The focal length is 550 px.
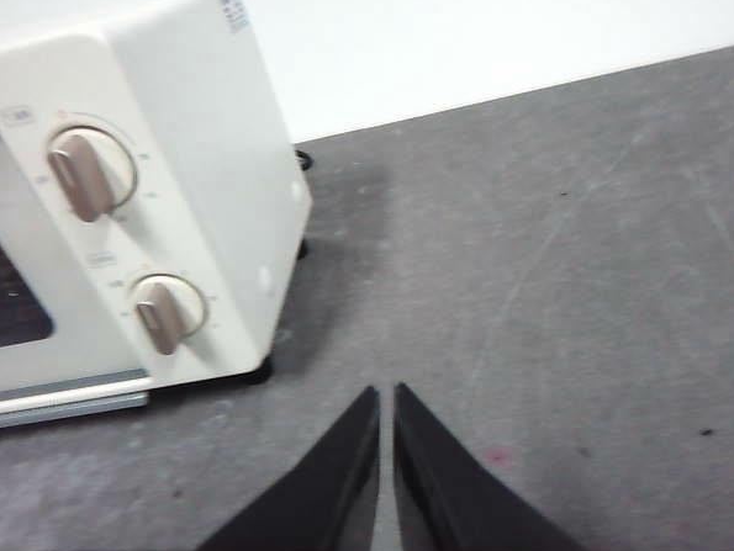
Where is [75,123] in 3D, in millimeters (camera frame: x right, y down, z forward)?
(-118, -62, 230)

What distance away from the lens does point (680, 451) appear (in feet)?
0.759

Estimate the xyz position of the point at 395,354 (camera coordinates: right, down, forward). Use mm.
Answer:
(17, 47, 329)

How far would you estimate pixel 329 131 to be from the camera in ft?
2.328

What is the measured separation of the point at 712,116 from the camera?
0.494 metres

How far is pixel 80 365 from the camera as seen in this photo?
0.312m

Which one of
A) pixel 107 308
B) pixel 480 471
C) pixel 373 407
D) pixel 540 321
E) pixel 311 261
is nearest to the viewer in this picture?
pixel 480 471

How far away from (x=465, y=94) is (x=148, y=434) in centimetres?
53.5

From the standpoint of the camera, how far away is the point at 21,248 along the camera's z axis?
0.887 feet

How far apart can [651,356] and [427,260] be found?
0.170 metres

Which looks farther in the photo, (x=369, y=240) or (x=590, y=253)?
(x=369, y=240)

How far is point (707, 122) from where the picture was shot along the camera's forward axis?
1.598 feet

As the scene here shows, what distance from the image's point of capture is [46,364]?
0.313 m

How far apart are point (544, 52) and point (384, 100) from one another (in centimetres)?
19.7

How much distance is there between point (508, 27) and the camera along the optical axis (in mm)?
637

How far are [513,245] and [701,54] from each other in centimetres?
44.9

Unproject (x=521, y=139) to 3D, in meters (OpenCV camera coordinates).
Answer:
(0.155, -0.137, 0.554)

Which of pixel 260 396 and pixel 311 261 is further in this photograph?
pixel 311 261

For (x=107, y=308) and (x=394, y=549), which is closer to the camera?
(x=394, y=549)

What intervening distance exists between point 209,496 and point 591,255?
0.880 ft

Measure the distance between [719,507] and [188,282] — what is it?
24.4 centimetres

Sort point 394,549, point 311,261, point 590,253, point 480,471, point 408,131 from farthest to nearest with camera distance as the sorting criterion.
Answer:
point 408,131, point 311,261, point 590,253, point 394,549, point 480,471

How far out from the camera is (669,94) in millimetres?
561
